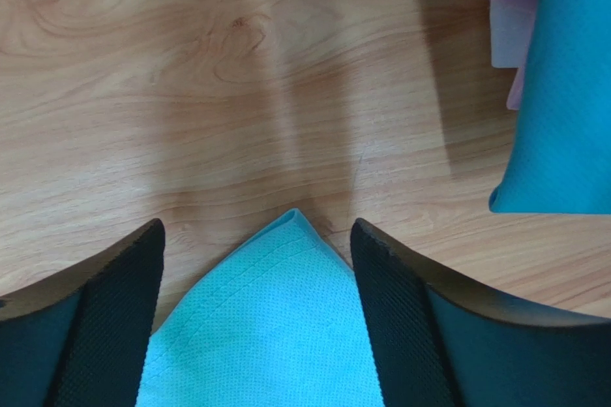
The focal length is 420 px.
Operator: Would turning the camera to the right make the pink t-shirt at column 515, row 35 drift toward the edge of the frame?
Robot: no
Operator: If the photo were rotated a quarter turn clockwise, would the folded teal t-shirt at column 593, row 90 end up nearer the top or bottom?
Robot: bottom
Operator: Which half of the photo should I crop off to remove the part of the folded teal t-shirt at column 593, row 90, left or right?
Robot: right
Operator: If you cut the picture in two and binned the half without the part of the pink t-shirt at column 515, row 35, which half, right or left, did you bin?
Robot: left
